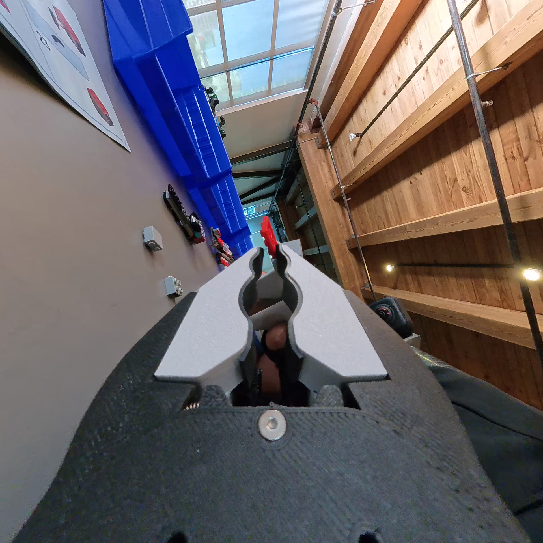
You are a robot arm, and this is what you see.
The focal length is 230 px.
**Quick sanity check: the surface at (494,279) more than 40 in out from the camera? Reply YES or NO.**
YES

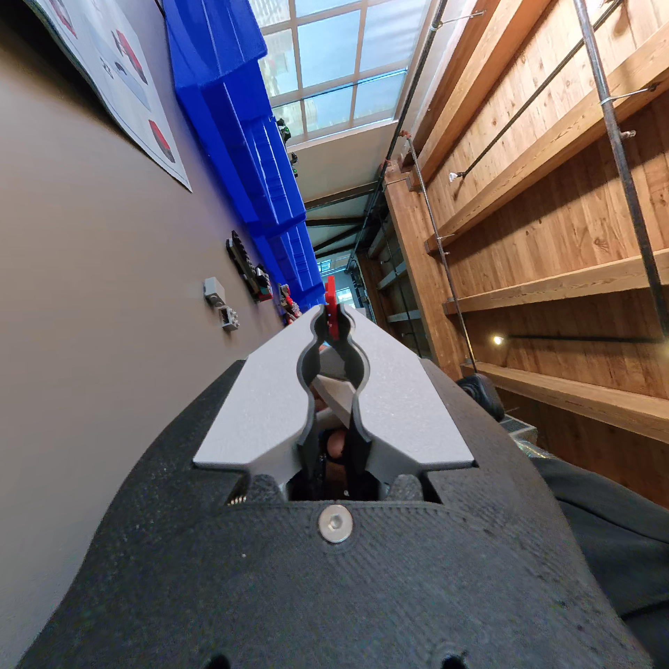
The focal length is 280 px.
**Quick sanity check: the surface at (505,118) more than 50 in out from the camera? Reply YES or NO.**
YES

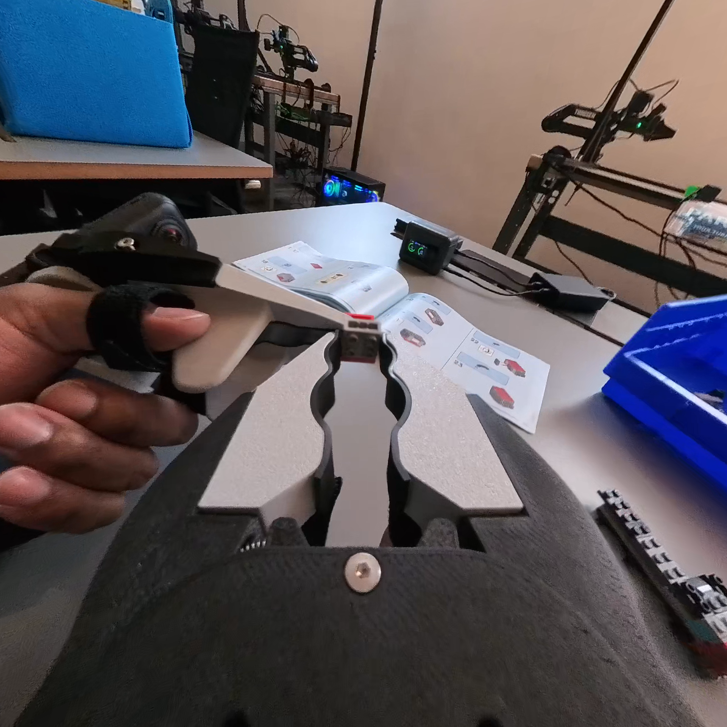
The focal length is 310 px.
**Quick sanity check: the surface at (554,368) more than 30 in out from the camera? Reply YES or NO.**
NO

